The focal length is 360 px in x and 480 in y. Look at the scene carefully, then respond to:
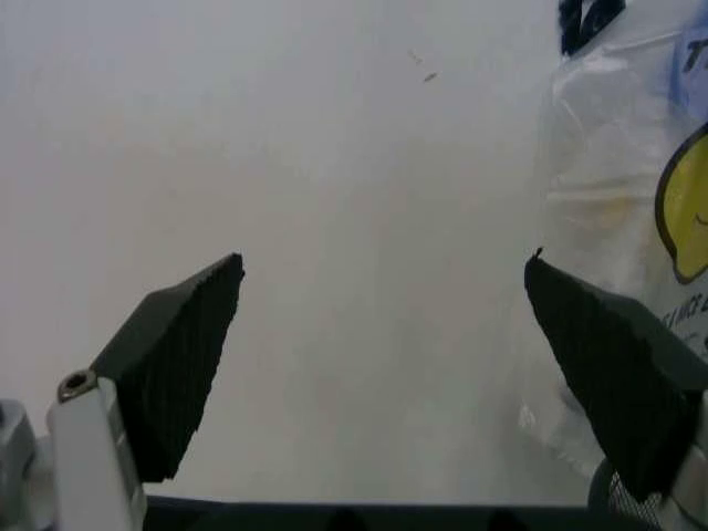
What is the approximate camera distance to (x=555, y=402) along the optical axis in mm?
395

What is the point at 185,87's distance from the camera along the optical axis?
0.338 meters

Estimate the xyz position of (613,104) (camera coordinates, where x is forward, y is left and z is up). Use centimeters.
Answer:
(33.7, -24.6, 11.5)

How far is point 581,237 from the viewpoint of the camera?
36.0 cm

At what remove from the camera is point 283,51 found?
13.00 inches

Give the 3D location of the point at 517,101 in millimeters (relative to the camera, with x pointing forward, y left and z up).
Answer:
(338, -155, 117)

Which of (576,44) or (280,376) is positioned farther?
(280,376)

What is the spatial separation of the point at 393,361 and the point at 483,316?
0.340 feet

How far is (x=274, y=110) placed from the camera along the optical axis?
1.122ft

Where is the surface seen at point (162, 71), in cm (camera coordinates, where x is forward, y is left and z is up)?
(33.5, 18.0, 13.8)

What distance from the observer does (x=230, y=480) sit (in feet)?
1.437

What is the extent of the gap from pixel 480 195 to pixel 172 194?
0.310m

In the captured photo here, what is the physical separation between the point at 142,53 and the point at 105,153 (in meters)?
0.084

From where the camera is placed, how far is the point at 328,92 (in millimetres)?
338

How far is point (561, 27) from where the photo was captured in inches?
12.74

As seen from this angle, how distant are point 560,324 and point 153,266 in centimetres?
38.6

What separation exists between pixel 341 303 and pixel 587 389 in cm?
29.9

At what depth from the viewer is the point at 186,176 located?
0.357 m

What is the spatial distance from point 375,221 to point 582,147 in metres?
0.206
